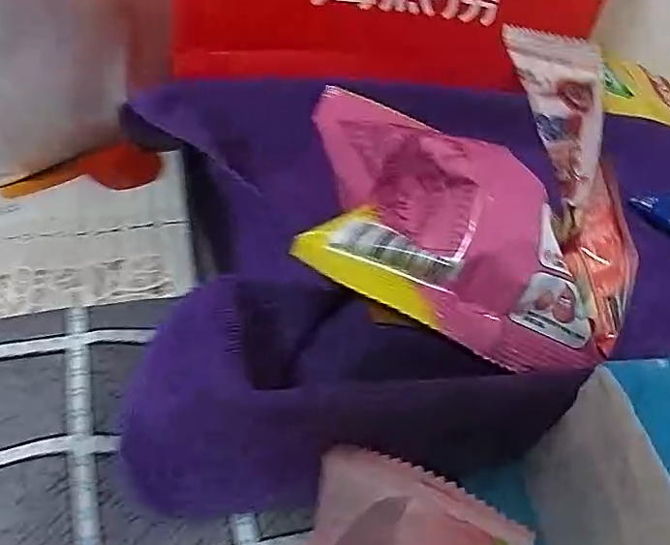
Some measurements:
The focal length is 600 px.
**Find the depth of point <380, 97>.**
Close to 30.5 centimeters.

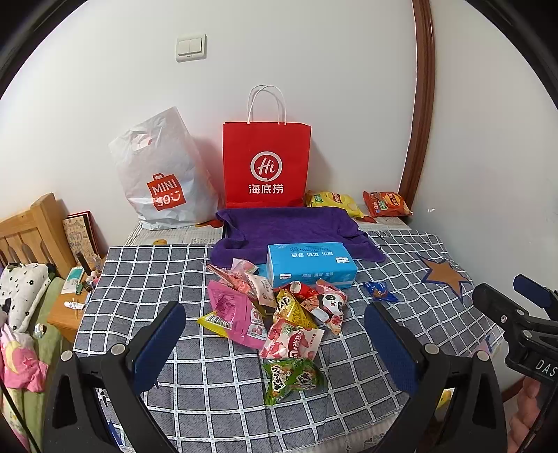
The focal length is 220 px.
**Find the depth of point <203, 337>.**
Close to 28.6 centimeters.

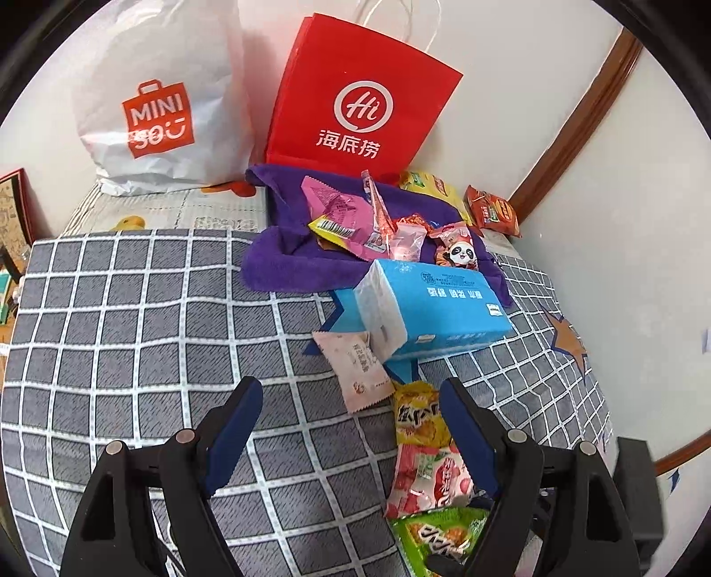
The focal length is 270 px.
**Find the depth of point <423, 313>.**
Close to 22.5 centimeters.

